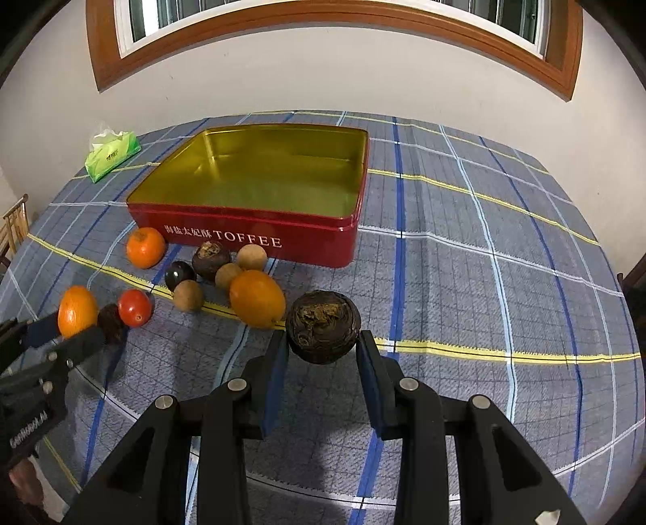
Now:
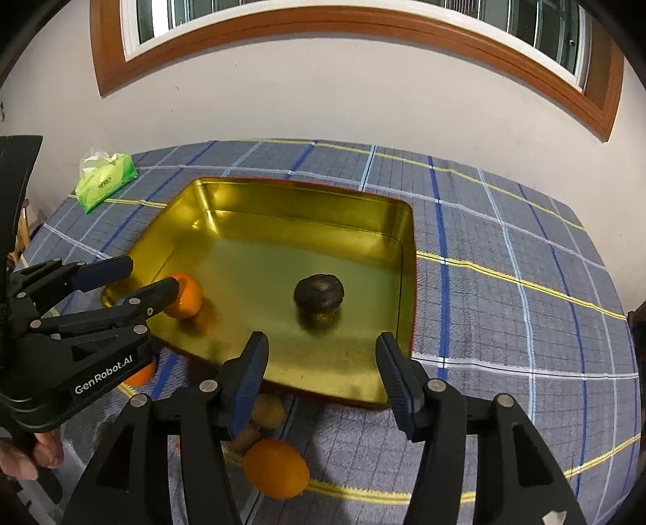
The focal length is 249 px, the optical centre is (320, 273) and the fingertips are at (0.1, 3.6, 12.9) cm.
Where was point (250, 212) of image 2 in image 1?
[245, 154]
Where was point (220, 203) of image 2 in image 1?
[222, 149]
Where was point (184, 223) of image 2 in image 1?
[191, 165]
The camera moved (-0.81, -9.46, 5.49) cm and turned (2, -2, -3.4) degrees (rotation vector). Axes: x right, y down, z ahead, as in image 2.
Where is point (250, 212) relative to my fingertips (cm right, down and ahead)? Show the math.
Match in image 1: (245, 154)
Lens distortion: too large to triangulate
Depth: about 27.0 cm
Right of the camera: about -8.0 cm
Down from the camera: about -7.0 cm
Offset = (right, down, depth) - fingertips = (-8.0, -7.0, 27.0) - (0.1, 3.6, 12.9) = (-8.1, -10.6, 14.1) cm
Is that point where the fingertips would close? no
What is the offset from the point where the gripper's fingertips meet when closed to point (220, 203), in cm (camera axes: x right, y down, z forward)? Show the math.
Match in image 1: (222, 149)
Lens distortion: too large to triangulate
Depth: about 26.7 cm
Right of the camera: about -11.8 cm
Down from the camera: about -8.2 cm
Offset = (right, down, depth) - fingertips = (-11.8, -8.2, 26.7) - (0.1, 3.6, 12.9) = (-11.9, -11.8, 13.8) cm
Is that point where the fingertips would close? no
